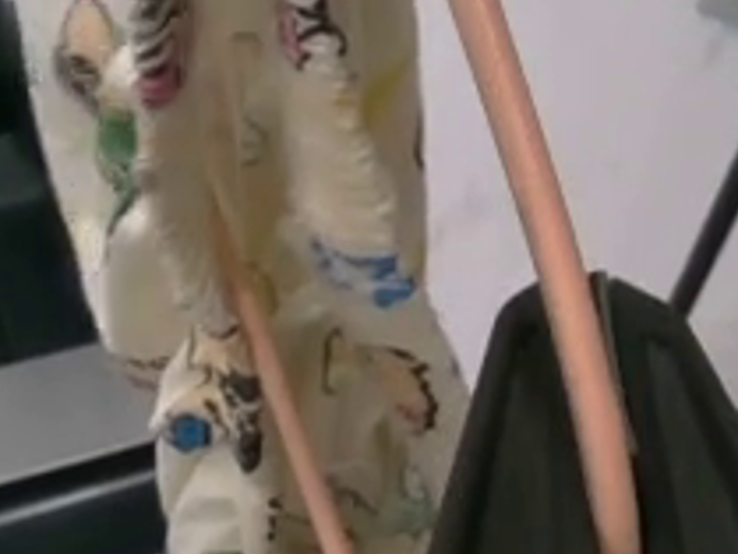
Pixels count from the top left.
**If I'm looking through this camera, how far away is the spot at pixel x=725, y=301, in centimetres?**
146.1cm

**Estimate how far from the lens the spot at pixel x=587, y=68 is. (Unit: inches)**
69.0in

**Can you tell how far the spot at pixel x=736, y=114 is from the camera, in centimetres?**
172.6cm

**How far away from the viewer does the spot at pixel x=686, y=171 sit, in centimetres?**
162.1cm

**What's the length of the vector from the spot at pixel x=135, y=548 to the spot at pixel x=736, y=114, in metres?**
1.511m

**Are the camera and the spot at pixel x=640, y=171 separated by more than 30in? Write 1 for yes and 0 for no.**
1

